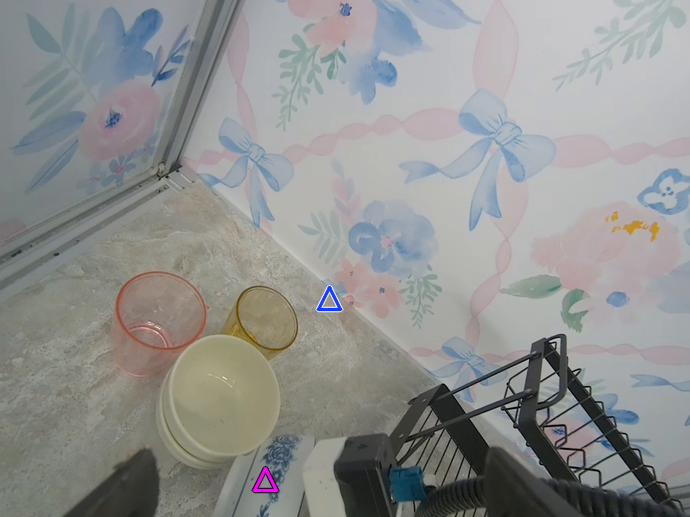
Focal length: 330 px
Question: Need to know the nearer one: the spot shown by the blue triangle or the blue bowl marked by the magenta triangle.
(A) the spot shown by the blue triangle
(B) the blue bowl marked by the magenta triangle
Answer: B

